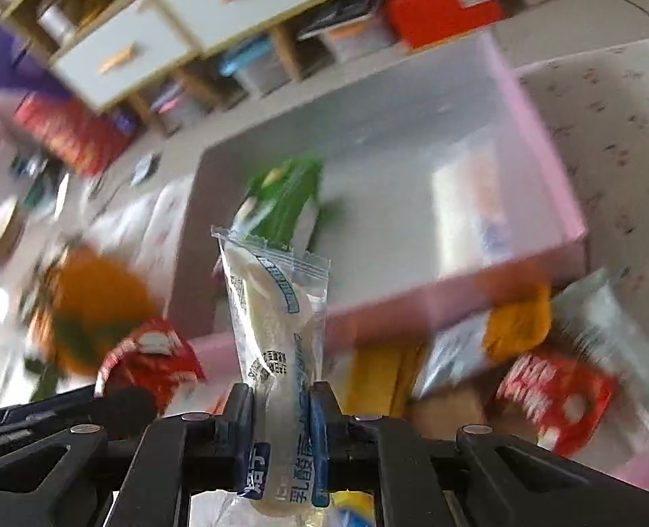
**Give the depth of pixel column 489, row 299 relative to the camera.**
24.5 cm

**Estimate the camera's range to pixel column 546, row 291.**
23.1 cm

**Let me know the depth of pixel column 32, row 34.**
104.1 cm

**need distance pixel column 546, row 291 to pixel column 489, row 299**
3.0 cm

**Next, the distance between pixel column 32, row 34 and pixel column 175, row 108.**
44.9 cm

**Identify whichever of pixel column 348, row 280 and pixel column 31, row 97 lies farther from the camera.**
pixel column 31, row 97

